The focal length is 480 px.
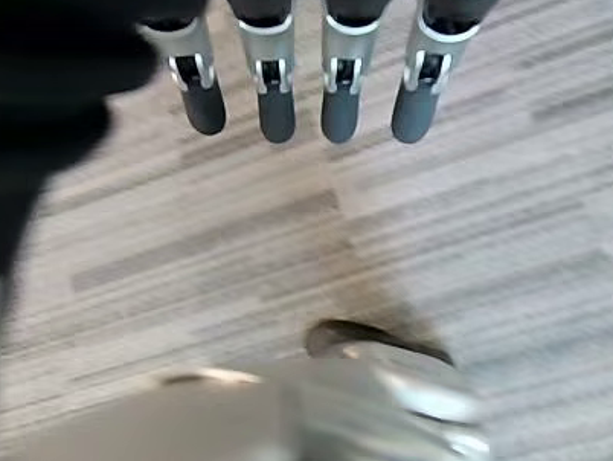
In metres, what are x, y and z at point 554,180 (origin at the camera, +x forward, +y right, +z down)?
(0.551, 0.285, -0.057)

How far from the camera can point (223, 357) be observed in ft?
1.995

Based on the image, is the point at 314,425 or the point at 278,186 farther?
the point at 278,186

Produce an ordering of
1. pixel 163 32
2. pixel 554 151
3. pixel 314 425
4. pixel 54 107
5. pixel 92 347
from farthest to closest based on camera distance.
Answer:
pixel 92 347
pixel 554 151
pixel 314 425
pixel 163 32
pixel 54 107

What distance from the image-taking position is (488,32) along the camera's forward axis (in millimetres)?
553

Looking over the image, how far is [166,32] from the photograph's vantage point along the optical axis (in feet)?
0.431

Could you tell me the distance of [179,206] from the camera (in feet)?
2.064

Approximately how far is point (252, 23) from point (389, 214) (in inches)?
17.50

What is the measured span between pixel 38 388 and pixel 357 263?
1.527ft

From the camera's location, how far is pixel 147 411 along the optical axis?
0.467 feet

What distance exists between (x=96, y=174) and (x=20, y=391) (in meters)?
0.316

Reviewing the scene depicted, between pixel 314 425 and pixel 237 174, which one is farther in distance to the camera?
pixel 237 174

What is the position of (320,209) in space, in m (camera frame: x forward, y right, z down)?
(0.587, 0.018, -0.025)

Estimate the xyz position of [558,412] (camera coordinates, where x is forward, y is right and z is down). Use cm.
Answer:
(56.4, 29.1, 21.0)

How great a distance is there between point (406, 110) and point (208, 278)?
48.9 cm

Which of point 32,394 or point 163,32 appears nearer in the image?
point 163,32

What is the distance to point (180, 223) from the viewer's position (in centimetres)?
63.1

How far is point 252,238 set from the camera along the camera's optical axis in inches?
24.19

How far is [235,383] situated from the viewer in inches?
7.05

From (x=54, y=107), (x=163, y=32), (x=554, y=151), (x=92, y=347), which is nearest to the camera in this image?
(x=54, y=107)

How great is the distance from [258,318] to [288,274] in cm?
7.0

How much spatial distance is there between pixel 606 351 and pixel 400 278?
0.796 feet

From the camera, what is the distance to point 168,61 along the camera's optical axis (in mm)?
157
